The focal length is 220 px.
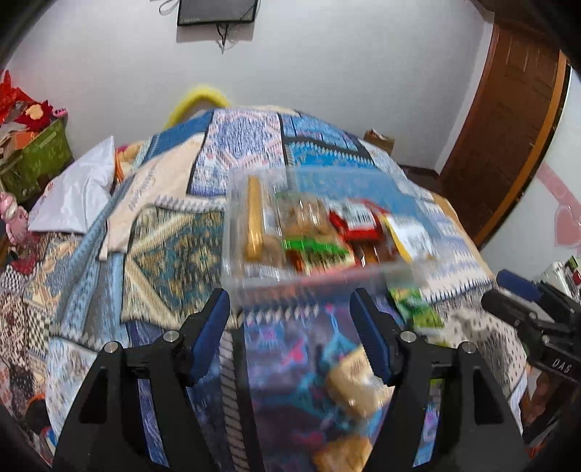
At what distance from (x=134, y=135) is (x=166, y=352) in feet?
4.894

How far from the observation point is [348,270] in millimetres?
188

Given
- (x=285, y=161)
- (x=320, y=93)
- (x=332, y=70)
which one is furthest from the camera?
(x=320, y=93)

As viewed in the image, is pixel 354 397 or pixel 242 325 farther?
pixel 242 325

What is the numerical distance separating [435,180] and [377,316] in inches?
93.16

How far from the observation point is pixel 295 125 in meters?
0.487

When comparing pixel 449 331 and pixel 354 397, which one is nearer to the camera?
pixel 354 397

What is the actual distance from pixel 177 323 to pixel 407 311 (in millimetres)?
256

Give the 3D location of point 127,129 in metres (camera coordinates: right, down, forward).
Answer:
(-1.003, -0.644, 0.980)

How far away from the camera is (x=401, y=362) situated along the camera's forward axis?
0.061m

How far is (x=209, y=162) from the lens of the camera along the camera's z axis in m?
0.362

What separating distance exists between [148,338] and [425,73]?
1.971m

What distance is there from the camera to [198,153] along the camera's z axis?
0.374m

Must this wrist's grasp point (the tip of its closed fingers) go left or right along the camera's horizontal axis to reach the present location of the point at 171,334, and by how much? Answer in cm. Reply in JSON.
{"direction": "left", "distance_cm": 4.5}

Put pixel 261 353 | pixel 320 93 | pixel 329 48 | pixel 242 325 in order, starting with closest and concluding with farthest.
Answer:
1. pixel 261 353
2. pixel 242 325
3. pixel 329 48
4. pixel 320 93

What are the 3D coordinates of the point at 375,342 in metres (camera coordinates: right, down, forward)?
(0.033, 0.042, 0.075)

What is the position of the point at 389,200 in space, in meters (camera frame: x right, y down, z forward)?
(0.177, -0.061, 0.373)

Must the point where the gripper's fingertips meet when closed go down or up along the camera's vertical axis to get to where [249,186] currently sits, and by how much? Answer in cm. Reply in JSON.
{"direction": "up", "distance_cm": 8.7}

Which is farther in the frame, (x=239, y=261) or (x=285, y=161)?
(x=285, y=161)

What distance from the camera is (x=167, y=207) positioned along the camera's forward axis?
0.299m

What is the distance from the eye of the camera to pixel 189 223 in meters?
0.303

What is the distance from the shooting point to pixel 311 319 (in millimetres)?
220

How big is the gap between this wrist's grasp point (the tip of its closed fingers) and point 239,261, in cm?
6.5

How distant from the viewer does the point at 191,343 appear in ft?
0.224

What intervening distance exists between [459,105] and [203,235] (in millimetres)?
2281

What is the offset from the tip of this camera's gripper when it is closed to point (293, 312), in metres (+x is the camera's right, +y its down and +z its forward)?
(0.003, 0.047, 0.094)

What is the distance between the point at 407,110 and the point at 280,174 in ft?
5.447
